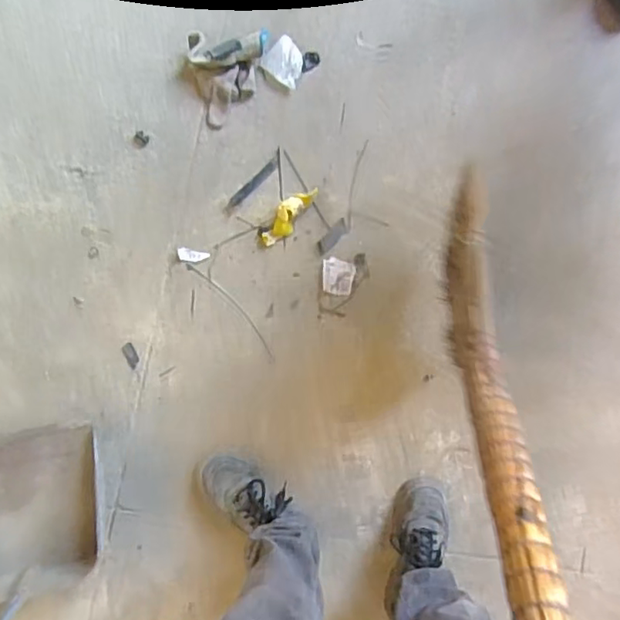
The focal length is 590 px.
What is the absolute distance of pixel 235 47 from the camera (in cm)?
98.8

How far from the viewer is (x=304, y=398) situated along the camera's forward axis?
1.10 metres

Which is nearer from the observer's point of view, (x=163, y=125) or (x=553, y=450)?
(x=163, y=125)

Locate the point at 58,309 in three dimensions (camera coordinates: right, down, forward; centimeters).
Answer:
(-43.5, -0.1, 102.2)

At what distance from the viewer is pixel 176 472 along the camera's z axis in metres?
1.08

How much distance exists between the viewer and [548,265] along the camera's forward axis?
112.5 centimetres

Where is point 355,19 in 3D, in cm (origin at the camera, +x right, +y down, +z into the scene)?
(8.1, -51.4, 104.4)

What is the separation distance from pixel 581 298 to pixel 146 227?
2.715ft

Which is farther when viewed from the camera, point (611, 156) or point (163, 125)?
point (611, 156)

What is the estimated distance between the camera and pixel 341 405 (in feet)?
3.62

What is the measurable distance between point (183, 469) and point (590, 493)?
0.79m

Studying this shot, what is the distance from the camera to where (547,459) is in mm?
1143

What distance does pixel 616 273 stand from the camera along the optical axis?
114.7 cm

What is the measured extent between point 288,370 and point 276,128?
0.44 m

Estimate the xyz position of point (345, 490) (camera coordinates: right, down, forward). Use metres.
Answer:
(0.066, 0.342, 1.112)

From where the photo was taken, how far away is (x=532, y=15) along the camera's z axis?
1.08 metres

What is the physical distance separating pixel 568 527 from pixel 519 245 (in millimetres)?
565

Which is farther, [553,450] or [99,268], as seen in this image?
[553,450]

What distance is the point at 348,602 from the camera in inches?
44.30

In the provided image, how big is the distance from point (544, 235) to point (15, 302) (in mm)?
964

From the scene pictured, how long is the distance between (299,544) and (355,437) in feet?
0.84
